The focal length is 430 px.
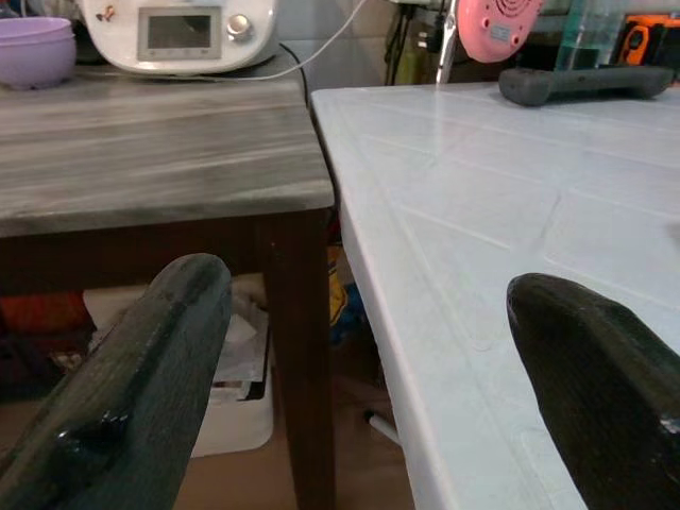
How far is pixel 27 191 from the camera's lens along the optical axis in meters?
0.34

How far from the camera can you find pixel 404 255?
25.8cm

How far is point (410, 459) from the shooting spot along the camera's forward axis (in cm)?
16.7

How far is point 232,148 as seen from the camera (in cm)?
41.8

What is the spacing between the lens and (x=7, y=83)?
62.0 cm

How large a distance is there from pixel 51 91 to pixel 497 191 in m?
0.64

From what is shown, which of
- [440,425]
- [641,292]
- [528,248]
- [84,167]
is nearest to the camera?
[440,425]

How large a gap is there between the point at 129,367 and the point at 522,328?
79mm

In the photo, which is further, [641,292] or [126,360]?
[641,292]

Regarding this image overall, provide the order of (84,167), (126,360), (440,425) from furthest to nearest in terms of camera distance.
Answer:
(84,167) > (440,425) > (126,360)

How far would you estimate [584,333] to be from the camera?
7.4cm

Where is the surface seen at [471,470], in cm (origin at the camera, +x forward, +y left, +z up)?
(14.6, -4.3, -7.4)

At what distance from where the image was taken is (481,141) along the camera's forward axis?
0.43m

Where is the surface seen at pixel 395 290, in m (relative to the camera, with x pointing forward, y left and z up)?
(0.230, -0.027, -0.020)

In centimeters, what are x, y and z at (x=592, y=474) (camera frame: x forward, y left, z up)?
(7.1, -4.1, -3.7)

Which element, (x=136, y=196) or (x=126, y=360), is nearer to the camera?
(x=126, y=360)

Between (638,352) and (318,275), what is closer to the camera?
(638,352)

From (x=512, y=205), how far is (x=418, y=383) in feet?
0.59

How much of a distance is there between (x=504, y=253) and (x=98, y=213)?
0.28 metres

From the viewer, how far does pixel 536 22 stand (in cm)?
62.4

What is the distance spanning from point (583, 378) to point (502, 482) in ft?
0.29

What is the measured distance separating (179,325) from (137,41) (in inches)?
27.81

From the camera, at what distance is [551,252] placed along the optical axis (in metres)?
0.26
